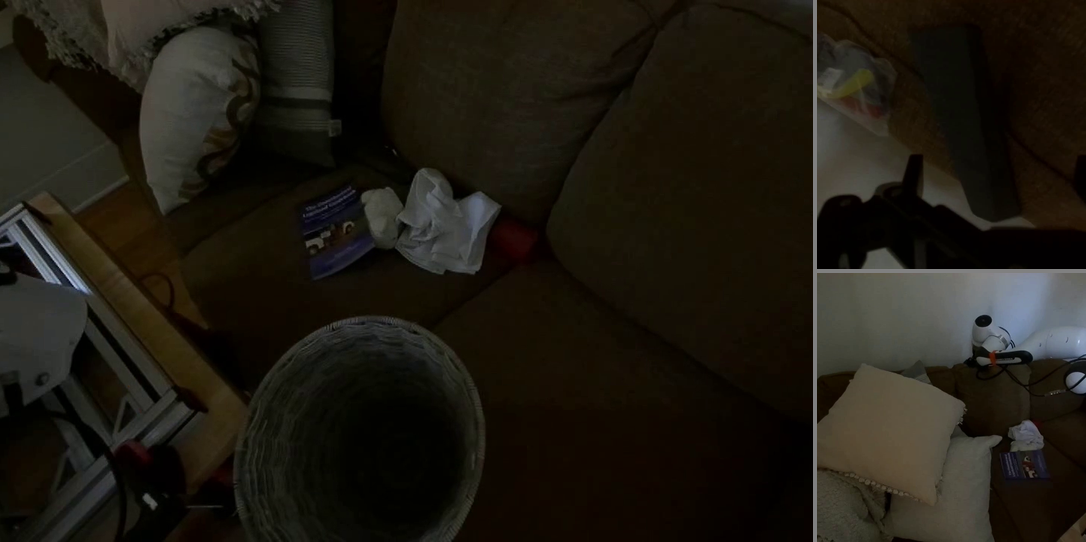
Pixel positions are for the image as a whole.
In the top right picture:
whats closer to the camera the spot at pixel x=945, y=146 or the remote located at x=961, y=112 Answer: the remote located at x=961, y=112
Distance from the remote located at x=961, y=112 to the spot at pixel x=1036, y=45? Answer: ~5.8 centimetres
Depth reading at the spot at pixel x=967, y=103? Answer: ~17.3 centimetres
What depth would a depth sensor at the camera report for the spot at pixel x=1029, y=53? Answer: ~16.6 centimetres
Please tell me the depth of the spot at pixel x=1046, y=136 as seen from the camera. Answer: ~17.8 centimetres
Length of the straight line joining the spot at pixel x=945, y=146 and the spot at pixel x=967, y=103? Answer: ~5.7 centimetres
